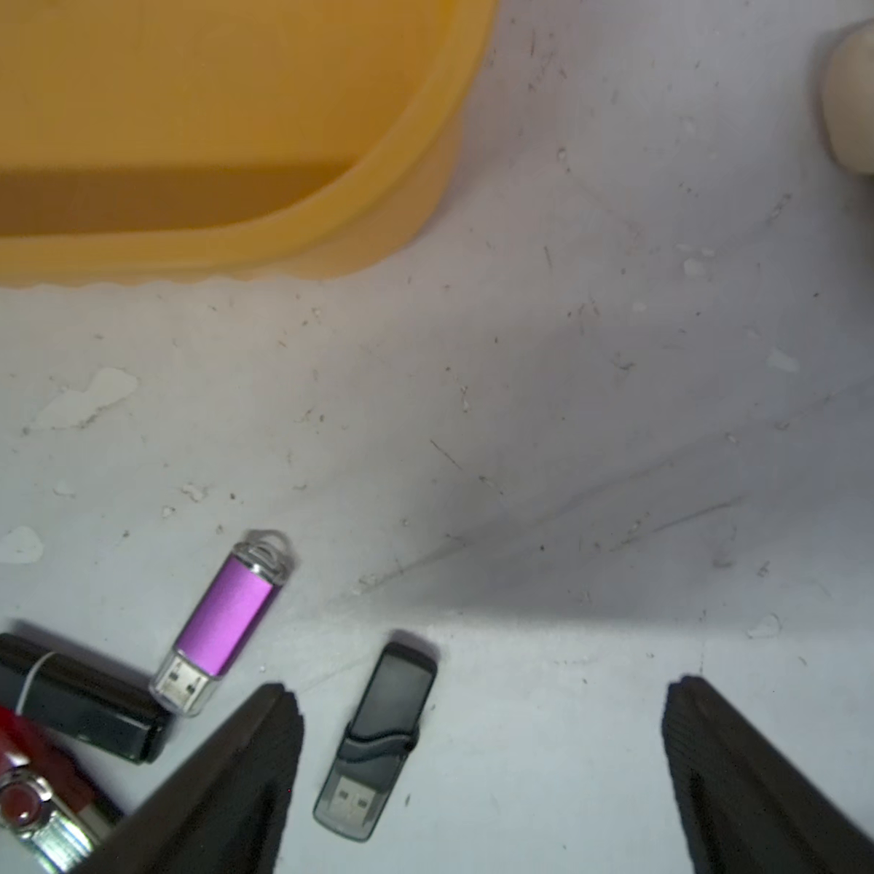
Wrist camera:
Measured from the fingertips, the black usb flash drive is 6.6 cm away.
